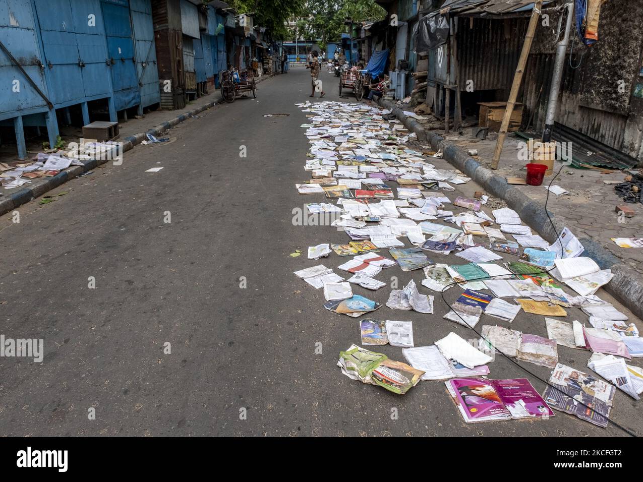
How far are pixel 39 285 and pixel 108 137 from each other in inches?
236

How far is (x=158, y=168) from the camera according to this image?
705cm

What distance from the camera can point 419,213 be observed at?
508 centimetres

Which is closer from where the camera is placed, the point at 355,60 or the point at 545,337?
the point at 545,337

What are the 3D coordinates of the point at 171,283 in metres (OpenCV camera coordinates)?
(-1.18, 0.33, 3.42)

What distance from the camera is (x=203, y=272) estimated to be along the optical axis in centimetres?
360

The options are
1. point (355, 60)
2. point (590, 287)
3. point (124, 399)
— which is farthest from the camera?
point (355, 60)

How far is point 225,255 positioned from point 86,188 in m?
3.38

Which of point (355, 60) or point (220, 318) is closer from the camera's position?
point (220, 318)

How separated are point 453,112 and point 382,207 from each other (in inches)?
283

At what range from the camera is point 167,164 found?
7.29m

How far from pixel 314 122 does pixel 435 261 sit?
8.52 metres

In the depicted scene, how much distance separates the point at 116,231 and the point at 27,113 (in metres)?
4.16

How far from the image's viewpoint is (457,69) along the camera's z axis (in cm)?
901

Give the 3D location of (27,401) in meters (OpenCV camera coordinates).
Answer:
(-1.52, 0.83, 2.25)

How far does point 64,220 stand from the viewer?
4.85 meters

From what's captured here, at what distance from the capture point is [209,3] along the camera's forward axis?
17.5 metres

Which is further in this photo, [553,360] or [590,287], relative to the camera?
[590,287]

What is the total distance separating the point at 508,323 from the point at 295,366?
1510 millimetres

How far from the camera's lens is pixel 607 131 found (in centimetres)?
618

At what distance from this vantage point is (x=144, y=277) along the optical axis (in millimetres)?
3502

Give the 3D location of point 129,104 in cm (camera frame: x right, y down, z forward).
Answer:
(-489, -348, 1108)

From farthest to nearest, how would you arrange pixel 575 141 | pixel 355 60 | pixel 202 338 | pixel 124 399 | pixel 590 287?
pixel 355 60 → pixel 575 141 → pixel 590 287 → pixel 202 338 → pixel 124 399
